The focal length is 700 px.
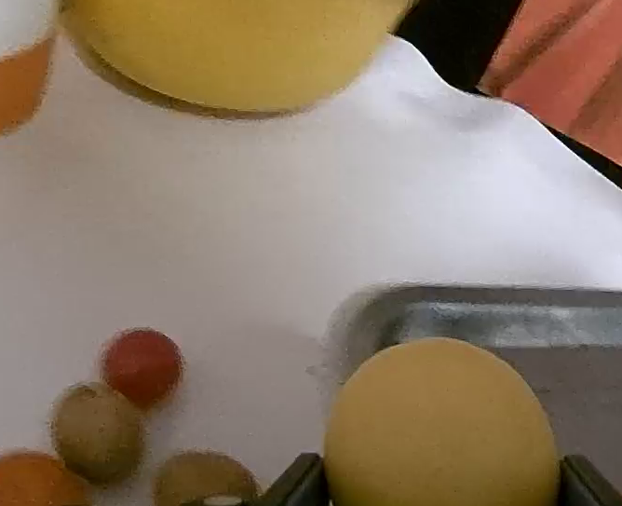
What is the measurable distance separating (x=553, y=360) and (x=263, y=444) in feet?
0.43

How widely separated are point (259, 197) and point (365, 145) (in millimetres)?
84

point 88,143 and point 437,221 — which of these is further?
point 437,221

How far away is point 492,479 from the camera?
125 millimetres

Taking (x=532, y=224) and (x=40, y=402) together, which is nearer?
(x=40, y=402)

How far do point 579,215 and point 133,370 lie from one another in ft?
0.94

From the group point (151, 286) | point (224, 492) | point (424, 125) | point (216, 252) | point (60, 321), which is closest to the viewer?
point (224, 492)

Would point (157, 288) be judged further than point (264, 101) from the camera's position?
No

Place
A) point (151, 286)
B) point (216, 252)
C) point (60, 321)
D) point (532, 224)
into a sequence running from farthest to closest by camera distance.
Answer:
point (532, 224)
point (216, 252)
point (151, 286)
point (60, 321)

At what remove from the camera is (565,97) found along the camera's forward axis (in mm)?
658

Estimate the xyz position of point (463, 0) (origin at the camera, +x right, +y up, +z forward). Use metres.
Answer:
(0.142, 0.252, 0.640)

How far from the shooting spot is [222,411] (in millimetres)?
216

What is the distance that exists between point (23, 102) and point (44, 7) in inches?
1.74

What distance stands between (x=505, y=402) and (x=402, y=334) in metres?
0.12

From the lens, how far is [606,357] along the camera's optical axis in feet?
0.91

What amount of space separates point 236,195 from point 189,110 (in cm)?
6.5

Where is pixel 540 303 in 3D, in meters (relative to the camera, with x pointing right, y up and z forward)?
(0.095, -0.020, 0.274)

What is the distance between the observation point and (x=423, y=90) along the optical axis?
43.2 centimetres

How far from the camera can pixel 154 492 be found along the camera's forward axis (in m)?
0.17

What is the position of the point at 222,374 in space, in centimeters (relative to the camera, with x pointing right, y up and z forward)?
(-3.0, -4.0, 22.6)

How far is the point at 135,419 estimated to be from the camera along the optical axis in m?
0.18

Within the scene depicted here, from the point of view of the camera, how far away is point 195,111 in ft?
1.10

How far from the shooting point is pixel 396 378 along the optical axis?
14.0 cm
